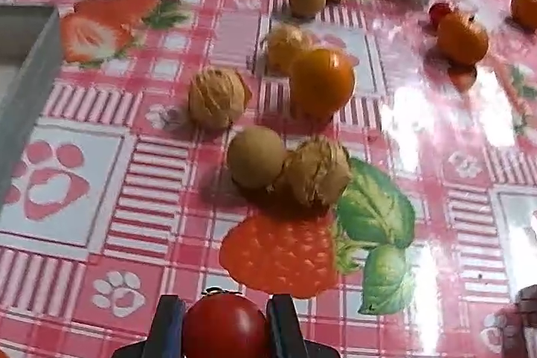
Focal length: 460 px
Looking at the picture, what's the actual width of the orange seen at (323, 72)?
Probably around 0.032 m.
